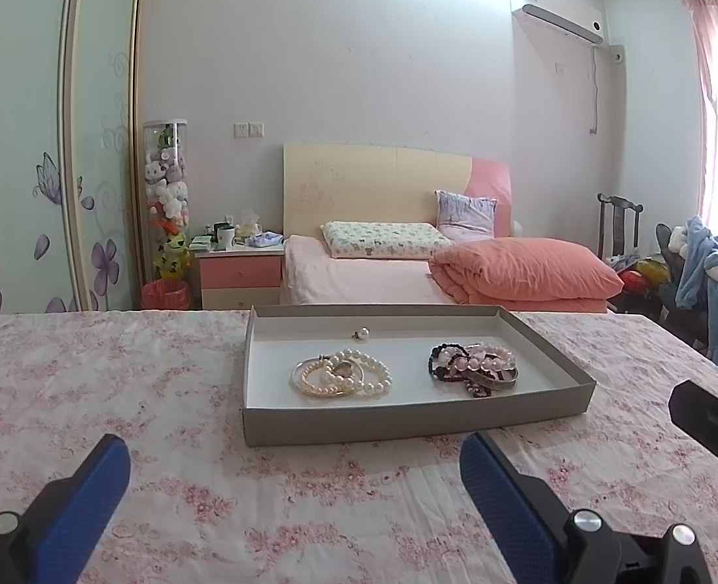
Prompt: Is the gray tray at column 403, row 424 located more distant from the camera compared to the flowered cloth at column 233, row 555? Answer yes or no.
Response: yes

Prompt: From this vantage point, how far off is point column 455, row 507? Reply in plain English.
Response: It's roughly 0.8 feet from the lens.

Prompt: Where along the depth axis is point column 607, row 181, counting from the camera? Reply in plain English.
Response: Approximately 9.2 feet.

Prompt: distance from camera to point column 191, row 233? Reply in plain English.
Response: 7.3 feet, roughly.

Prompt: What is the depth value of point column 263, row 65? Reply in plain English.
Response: It's roughly 6.7 feet from the lens.

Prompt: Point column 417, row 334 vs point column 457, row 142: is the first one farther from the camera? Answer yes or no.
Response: no

